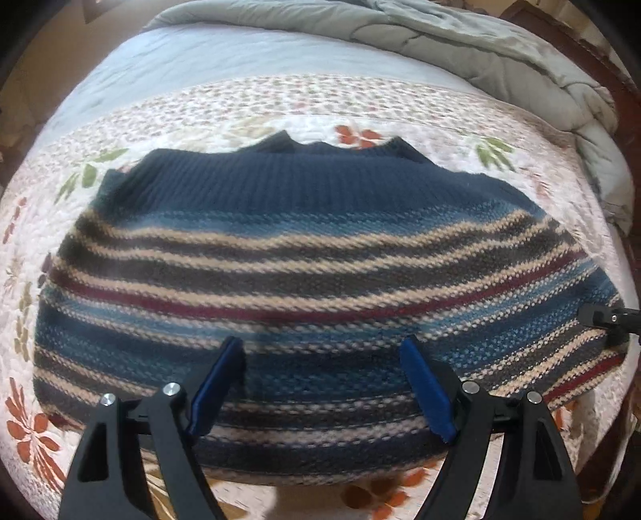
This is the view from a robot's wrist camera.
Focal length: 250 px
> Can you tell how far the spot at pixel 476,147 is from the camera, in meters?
0.273 meters
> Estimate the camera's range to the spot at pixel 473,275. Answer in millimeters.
136 millimeters
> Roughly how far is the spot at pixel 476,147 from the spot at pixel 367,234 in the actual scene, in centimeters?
29.0 centimeters
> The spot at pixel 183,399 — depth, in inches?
2.6 inches
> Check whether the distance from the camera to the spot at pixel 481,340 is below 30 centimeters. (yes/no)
yes
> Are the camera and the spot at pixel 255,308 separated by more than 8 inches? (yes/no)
no
